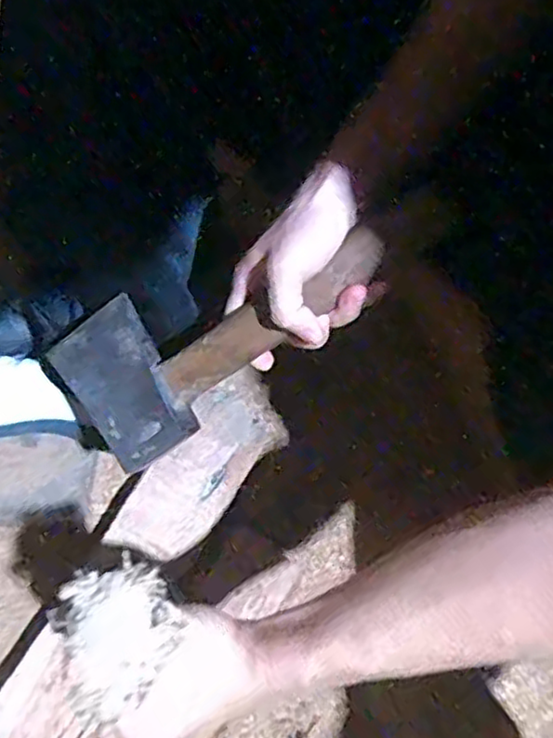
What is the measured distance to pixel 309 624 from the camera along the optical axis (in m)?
0.393

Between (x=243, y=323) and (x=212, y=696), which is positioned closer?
(x=212, y=696)

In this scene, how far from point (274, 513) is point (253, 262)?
0.280 metres

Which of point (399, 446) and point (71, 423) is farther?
point (399, 446)

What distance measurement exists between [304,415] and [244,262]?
0.842ft

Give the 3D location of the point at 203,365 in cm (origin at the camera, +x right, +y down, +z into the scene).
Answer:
(-4.9, -0.4, 44.8)

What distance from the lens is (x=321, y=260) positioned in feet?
1.332

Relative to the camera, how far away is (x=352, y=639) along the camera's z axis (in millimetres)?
367

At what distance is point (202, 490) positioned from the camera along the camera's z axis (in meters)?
0.594

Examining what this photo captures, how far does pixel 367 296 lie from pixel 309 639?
19.2 centimetres

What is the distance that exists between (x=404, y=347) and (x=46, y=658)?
1.313 ft

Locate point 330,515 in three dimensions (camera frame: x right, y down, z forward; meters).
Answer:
(0.046, 0.126, 0.628)

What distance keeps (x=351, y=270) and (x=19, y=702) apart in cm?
40.0

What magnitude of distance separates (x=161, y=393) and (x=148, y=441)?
0.108ft

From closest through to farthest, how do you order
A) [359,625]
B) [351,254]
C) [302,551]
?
[359,625] → [351,254] → [302,551]

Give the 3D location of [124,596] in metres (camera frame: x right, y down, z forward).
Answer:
(-0.078, 0.113, 0.359)

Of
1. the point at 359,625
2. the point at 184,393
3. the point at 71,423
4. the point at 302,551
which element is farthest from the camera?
the point at 302,551

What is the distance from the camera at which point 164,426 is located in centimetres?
45.6

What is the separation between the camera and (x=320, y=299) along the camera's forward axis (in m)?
0.422

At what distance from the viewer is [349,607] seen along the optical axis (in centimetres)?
38.4

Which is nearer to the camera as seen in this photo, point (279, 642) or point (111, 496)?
point (279, 642)

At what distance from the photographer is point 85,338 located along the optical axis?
47.3 cm

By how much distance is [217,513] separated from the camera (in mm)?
597
